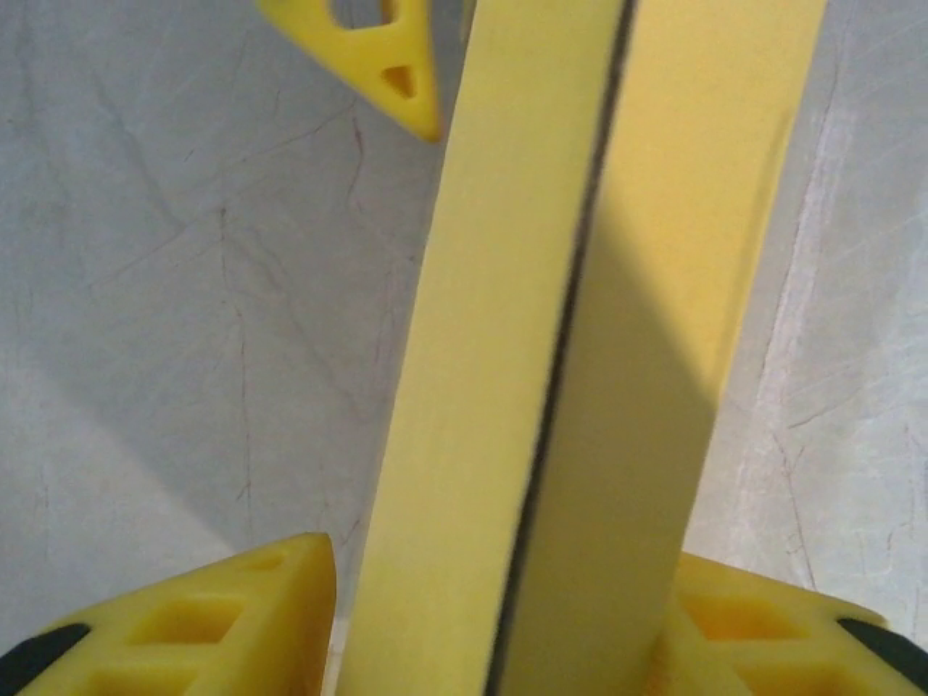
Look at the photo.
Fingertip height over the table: 97 millimeters
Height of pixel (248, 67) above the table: 0 millimeters
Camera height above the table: 187 millimeters
